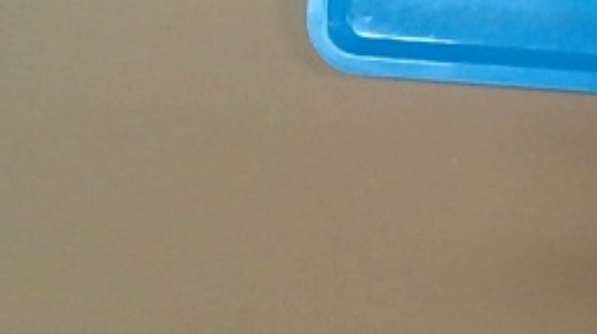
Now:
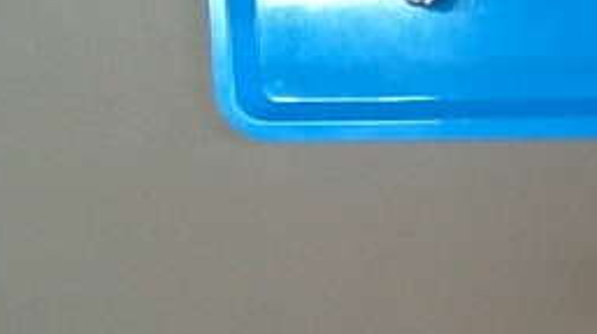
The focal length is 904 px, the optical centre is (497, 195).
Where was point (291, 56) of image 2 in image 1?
out of view
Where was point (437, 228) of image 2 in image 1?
[508, 174]
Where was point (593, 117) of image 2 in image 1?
out of view
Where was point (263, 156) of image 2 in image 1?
[344, 89]
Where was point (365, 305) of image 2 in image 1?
[430, 243]
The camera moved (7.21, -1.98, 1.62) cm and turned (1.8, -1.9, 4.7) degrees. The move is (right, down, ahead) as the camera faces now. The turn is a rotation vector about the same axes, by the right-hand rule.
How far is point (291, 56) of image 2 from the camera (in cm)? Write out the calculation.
In image 1: out of view, so can't triangulate
Depth by eye: about 62.5 cm
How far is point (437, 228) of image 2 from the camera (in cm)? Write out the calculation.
In image 1: (508, 174)
Lens distortion: small
With the camera's turn undone = (508, 174) rotated by (-1.8, 1.9, -4.7) degrees = (537, 200)
Shift in x = 537 - 437 = 100 px
Pixels from centre = 537 - 497 = 40 px
Depth = (focal length * move right - pixels from centre * move ahead) / shift = (904 * 7.21 - 40 * 1.62) / 100 = (6517.84 - 64.8) / 100 = 6453.04 / 100 = 64.5 cm
